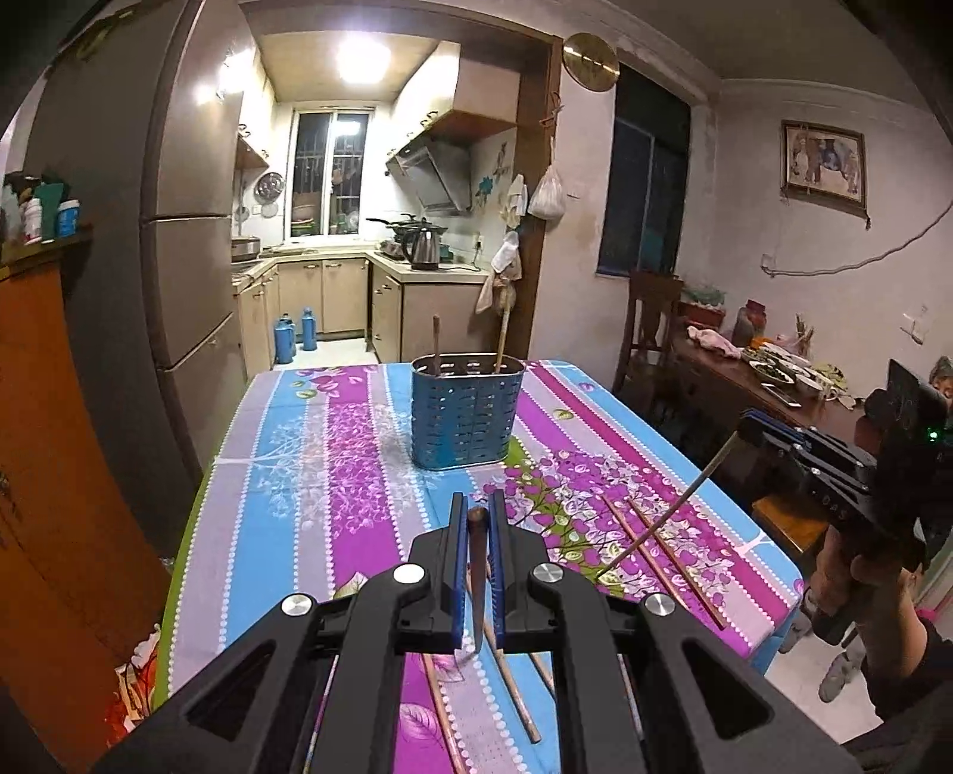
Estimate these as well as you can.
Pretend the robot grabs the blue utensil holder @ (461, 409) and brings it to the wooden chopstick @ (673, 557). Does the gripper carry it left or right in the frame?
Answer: Right.
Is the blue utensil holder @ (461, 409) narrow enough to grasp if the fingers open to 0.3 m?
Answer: Yes.
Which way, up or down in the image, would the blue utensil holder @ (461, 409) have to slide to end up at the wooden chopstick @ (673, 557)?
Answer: Down.
